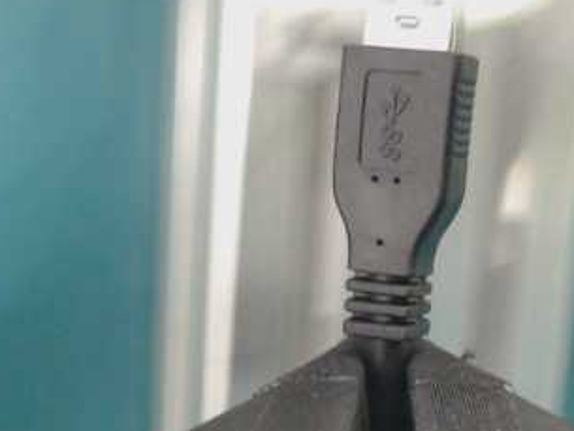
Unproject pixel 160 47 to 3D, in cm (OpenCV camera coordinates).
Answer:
(-1.8, -2.4, 18.5)

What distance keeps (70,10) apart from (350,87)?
50 mm

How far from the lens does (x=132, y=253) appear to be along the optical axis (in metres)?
0.189

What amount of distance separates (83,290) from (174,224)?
17 millimetres

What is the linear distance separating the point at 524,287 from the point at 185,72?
0.072 metres

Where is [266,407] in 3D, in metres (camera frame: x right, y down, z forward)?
(-0.002, 0.019, 0.118)

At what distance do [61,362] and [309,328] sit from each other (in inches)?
1.52

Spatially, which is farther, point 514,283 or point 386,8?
point 514,283

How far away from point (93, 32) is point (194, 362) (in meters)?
0.052

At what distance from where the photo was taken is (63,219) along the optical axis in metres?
0.185

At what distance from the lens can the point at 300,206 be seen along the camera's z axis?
0.622 ft

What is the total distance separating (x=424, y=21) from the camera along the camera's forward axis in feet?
0.485

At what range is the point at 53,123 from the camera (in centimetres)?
18.2

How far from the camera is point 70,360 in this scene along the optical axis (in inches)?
7.44

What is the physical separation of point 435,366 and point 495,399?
0.066 feet

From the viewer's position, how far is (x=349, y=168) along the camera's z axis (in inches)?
5.93

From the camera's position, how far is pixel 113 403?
0.192 metres

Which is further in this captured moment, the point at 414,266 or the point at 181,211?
the point at 181,211

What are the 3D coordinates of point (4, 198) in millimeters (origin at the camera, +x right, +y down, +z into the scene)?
(-40, -2, 181)

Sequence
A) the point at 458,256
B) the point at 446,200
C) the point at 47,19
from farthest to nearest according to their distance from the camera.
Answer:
the point at 458,256 → the point at 47,19 → the point at 446,200

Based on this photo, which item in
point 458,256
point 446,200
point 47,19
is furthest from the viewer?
point 458,256

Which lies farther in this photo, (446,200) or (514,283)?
(514,283)

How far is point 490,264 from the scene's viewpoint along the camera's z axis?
0.687ft
